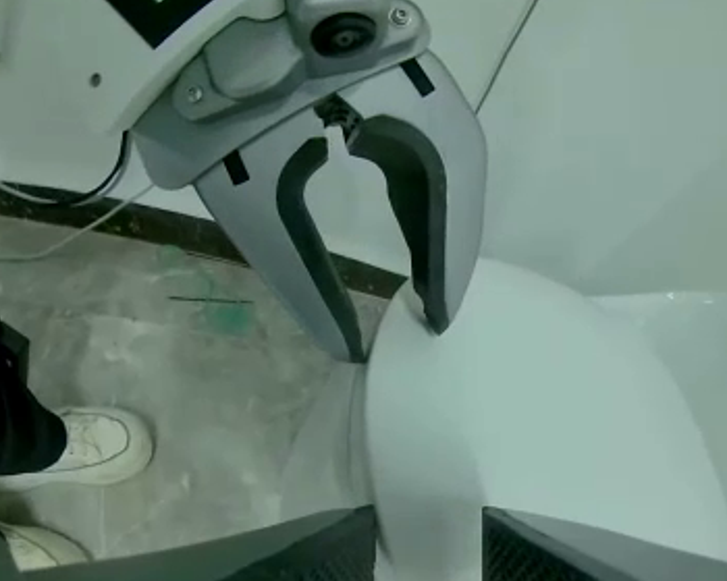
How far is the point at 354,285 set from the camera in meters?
0.781

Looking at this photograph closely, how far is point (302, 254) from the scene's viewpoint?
12.0cm

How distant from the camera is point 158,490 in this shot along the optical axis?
38.1cm

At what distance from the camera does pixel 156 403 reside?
1.498ft

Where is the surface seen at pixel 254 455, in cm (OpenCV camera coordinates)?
(-18.8, 25.8, 46.7)

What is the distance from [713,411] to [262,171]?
0.518 meters

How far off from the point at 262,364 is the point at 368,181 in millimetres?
392

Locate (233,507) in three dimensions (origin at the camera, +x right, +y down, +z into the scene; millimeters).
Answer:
(-216, 317, 407)

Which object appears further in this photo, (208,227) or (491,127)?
(208,227)

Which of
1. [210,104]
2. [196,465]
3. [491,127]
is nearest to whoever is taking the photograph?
[210,104]

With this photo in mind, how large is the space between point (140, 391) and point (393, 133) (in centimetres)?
54.7

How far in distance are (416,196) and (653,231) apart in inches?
34.41

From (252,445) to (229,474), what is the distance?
6.0 centimetres

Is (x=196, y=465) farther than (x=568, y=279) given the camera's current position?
No

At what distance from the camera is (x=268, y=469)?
46.1cm

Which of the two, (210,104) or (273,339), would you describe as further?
(273,339)

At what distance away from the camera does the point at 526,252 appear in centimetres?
73.3

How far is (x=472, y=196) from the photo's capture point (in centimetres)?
12.6

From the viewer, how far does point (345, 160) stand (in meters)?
0.578

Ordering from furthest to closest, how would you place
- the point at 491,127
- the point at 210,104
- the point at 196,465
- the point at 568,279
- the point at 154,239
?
the point at 568,279 → the point at 154,239 → the point at 491,127 → the point at 196,465 → the point at 210,104

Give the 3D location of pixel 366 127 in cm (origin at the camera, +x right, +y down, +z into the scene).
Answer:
(0.0, -6.1, 11.7)

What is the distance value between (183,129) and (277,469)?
50.8cm

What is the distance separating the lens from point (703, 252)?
0.495 meters
